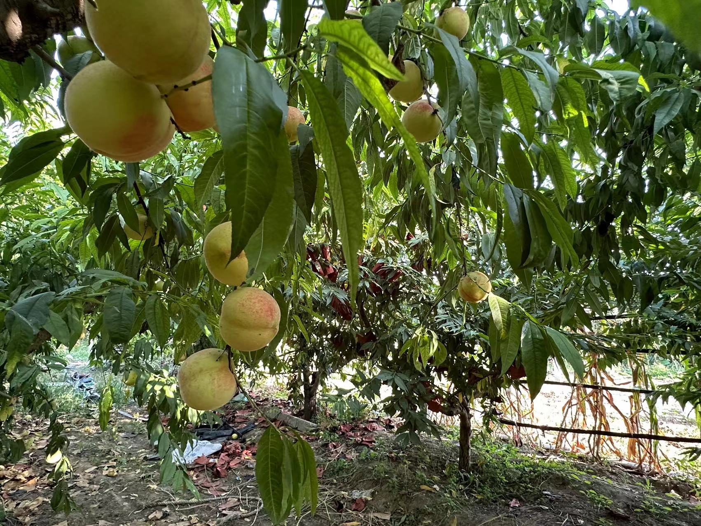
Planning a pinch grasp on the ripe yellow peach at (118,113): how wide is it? About 8.2 centimeters
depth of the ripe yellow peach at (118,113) About 35.3 centimeters
